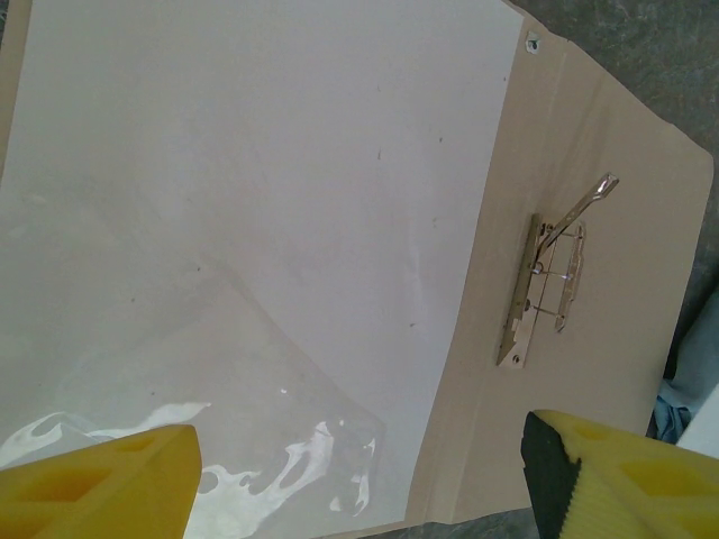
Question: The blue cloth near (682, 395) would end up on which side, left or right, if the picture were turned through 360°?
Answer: right

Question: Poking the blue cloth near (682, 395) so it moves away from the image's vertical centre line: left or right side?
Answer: left

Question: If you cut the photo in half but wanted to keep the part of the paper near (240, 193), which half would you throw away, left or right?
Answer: right

